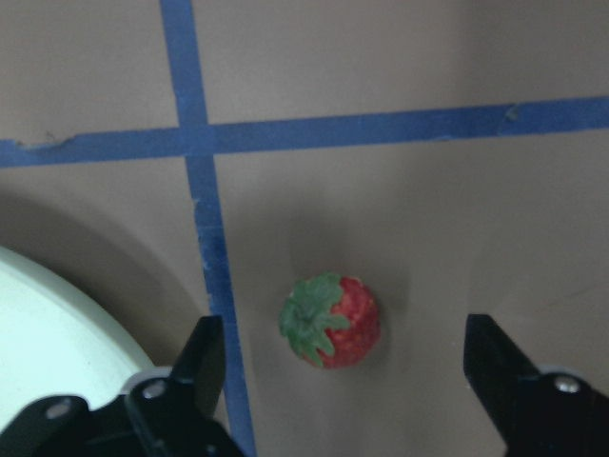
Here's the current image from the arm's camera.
lateral move to align with the strawberry (m): 0.006 left
wrist-cam vertical offset from the gripper's centerline to the strawberry (m): 0.016 up
